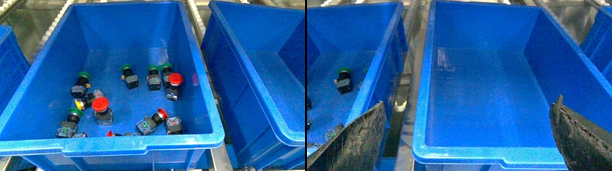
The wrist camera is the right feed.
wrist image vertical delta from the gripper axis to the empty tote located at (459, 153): 14.7 centimetres down.
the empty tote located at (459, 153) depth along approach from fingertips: 8.3 centimetres.
